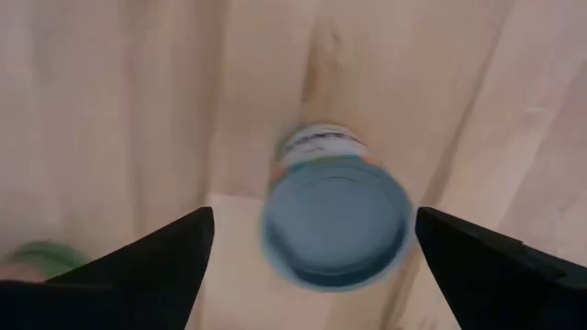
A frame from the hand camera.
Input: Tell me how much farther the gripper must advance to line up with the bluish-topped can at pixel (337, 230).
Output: 1.4 centimetres in the pointing direction.
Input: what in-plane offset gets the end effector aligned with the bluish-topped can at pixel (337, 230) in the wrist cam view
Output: The offset is 0.9 centimetres to the right and 1.4 centimetres down.
